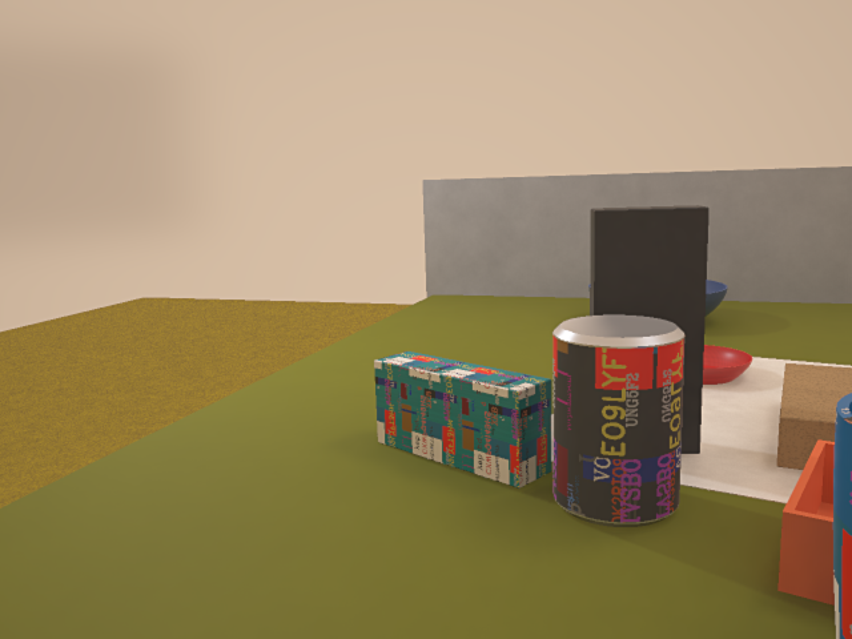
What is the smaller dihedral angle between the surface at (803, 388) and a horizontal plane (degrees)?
0
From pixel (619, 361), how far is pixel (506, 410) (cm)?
9.8
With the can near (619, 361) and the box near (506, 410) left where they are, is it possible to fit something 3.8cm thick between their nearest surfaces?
no
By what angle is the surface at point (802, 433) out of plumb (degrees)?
0
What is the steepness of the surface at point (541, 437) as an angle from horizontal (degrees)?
90
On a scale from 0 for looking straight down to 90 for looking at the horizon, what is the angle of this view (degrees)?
79
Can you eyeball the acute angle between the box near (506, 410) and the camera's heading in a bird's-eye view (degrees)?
46
